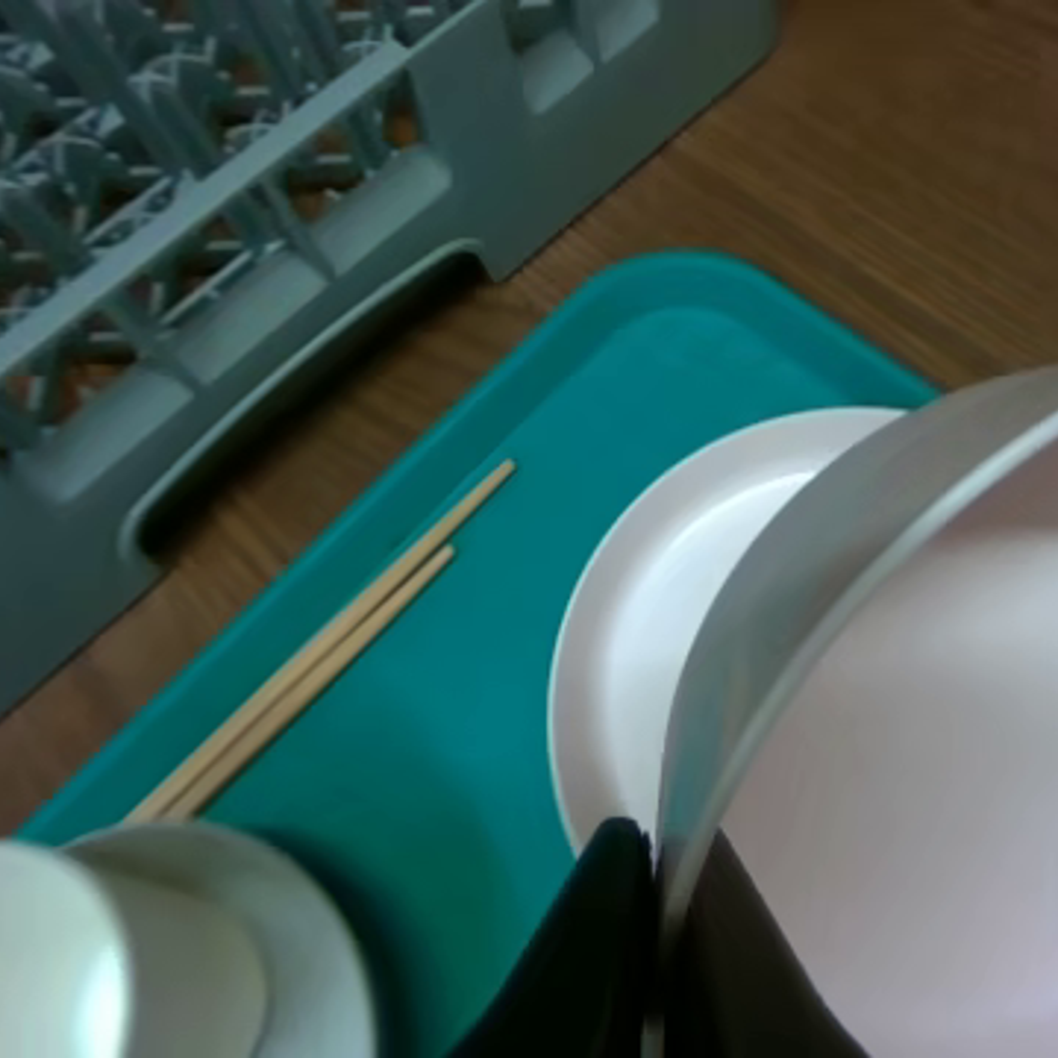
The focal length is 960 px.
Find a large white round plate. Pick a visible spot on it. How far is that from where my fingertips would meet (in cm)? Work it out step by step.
Where the fingertips would meet: pixel (654, 875), depth ≈ 9.5 cm
Large white round plate: pixel (674, 545), depth ≈ 29.6 cm
Ahead = object depth - fingertip depth = 29.6 - 9.5 = 20.1 cm
Right of the fingertips ≈ 0.6 cm
Down from the fingertips ≈ -2.9 cm
Distance = √(ahead² + right² + down²) = √(20.1² + 0.6² + (-2.9)²) = 20.3 cm
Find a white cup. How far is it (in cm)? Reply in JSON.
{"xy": [13, 953], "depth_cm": 19.3}
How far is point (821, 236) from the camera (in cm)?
35.3
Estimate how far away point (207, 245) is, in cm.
27.2
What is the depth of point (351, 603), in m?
0.304
